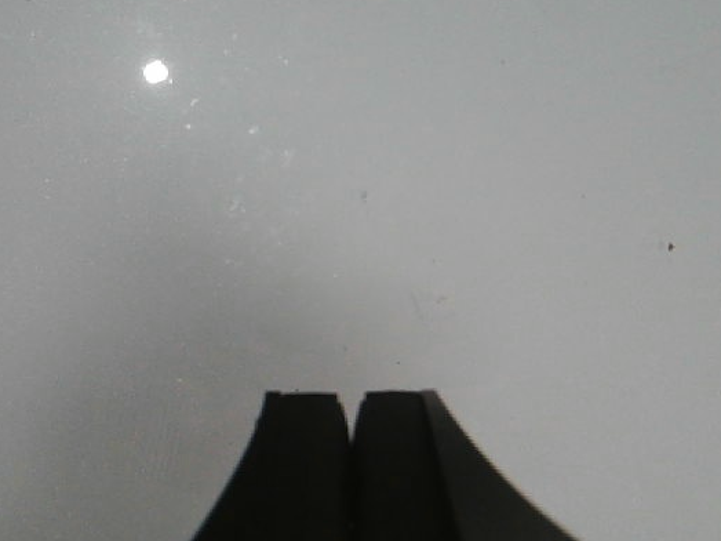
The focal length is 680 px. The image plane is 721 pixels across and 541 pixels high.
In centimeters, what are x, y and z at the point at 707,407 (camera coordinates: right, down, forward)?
(15.9, 6.3, 31.9)

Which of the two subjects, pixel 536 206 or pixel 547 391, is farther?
pixel 536 206

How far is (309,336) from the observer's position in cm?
31.3

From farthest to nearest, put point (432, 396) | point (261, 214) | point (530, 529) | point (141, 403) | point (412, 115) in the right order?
point (412, 115) > point (261, 214) > point (141, 403) > point (432, 396) > point (530, 529)

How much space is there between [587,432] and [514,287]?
72 mm

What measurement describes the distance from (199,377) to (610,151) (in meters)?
0.232

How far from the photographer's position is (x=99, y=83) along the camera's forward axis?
13.34 inches

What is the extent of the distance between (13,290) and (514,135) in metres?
0.253

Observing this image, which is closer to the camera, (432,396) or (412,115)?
(432,396)

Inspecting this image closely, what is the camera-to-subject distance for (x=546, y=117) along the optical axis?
1.160ft

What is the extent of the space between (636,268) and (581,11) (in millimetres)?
145

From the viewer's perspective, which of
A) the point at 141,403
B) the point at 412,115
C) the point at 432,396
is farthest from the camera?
the point at 412,115

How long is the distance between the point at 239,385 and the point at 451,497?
0.229 metres

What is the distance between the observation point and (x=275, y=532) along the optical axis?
79 mm

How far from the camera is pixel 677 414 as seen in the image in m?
0.317

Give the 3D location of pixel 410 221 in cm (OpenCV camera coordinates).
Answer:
(2.4, -2.4, 33.2)

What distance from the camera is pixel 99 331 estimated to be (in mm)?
306

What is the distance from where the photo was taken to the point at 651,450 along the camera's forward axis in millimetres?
312

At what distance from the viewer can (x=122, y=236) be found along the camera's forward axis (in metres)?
0.318

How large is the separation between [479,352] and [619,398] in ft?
0.219

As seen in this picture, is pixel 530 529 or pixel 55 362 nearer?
pixel 530 529

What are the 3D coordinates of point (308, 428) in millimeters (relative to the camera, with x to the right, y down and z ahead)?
(-8, 23, 101)

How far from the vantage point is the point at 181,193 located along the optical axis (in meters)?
0.326
